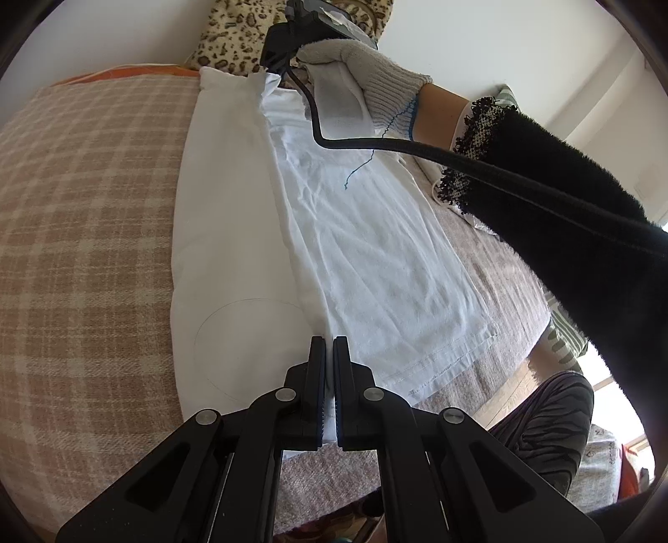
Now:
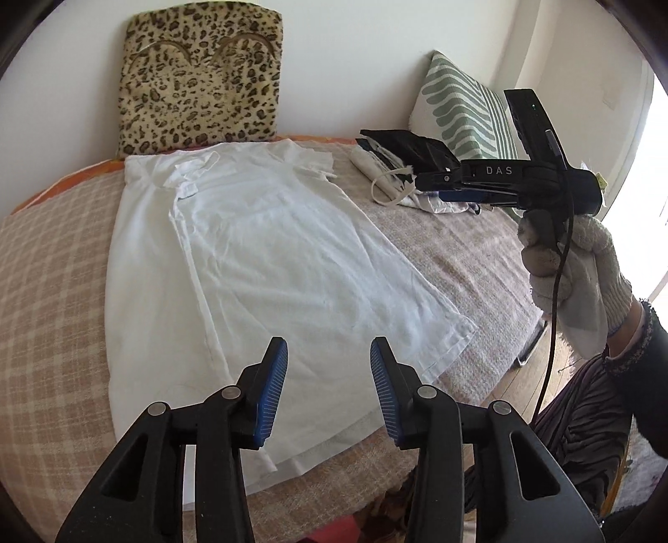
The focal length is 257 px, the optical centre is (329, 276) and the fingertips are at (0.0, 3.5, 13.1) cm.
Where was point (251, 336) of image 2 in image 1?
[346, 277]
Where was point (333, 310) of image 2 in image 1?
[410, 278]
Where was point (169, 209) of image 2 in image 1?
[261, 125]
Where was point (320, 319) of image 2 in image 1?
[401, 282]
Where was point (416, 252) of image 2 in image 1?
[462, 253]
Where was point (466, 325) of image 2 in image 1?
[494, 326]
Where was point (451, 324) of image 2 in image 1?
[485, 322]
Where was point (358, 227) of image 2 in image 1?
[424, 214]
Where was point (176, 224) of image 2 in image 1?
[269, 143]
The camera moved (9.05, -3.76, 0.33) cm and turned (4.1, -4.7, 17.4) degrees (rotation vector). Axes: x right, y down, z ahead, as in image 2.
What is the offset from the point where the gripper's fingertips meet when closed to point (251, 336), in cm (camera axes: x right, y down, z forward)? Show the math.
In image 1: (346, 277)
Lens distortion: small
Without the rotation = (346, 277) rotated by (-4.1, 4.7, -17.4) degrees = (369, 287)
Shift in x = 369 - 251 = 118 px
Pixels from centre = 369 - 329 = 40 px
Depth = (focal length · move right - pixels from centre · move ahead) / shift = (257 · 9.05 - 40 · 0.33) / 118 = (2325.85 - 13.2) / 118 = 2312.65 / 118 = 19.6 cm
Right of the camera ≈ -6.3 cm
Down from the camera ≈ 4.8 cm
Offset = (right, down, depth) - fingertips = (-6.3, 4.8, 19.6) - (0.0, 3.5, 13.1) = (-6.3, 1.3, 6.5) cm
If I closed now, would that point be between the fingertips? no
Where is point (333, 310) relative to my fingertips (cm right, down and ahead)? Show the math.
In image 1: (410, 278)
Lens distortion: small
Without the rotation = (410, 278) rotated by (-4.1, 4.7, -17.4) degrees = (433, 268)
Shift in x = 433 - 333 = 100 px
Pixels from centre = 433 - 329 = 104 px
Depth = (focal length · move right - pixels from centre · move ahead) / shift = (257 · 9.05 - 104 · 0.33) / 100 = (2325.85 - 34.32) / 100 = 2291.53 / 100 = 22.9 cm
Right of the camera = (x - centre x) · depth / focal length = (333 - 329) · 22.9 / 257 = 0.4 cm
Down from the camera = (y - centre y) · depth / focal length = (310 - 276) · 22.9 / 257 = 3.0 cm
Offset = (right, down, depth) - fingertips = (0.4, 3.0, 22.9) - (0.0, 3.5, 13.1) = (0.4, -0.5, 9.8) cm
If I closed now, would that point be between the fingertips? no
